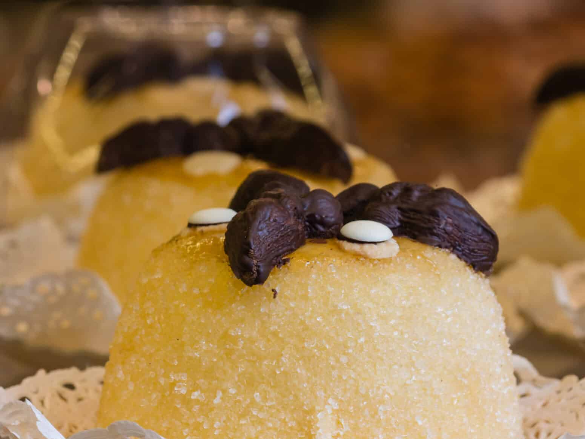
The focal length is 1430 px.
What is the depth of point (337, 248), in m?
0.283
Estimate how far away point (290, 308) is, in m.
0.276
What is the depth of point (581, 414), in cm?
29.6
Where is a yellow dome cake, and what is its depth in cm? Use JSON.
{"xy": [321, 328], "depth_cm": 27.4}
